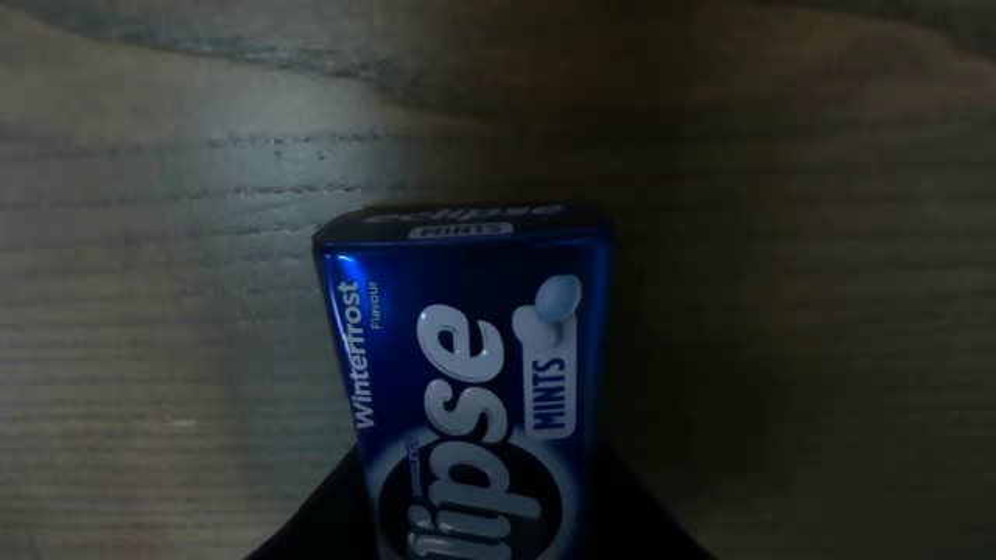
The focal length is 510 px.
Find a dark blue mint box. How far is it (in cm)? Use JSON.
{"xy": [464, 287], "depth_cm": 6.6}
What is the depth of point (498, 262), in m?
0.065
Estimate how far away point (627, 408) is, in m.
0.100
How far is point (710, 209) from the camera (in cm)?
8.7
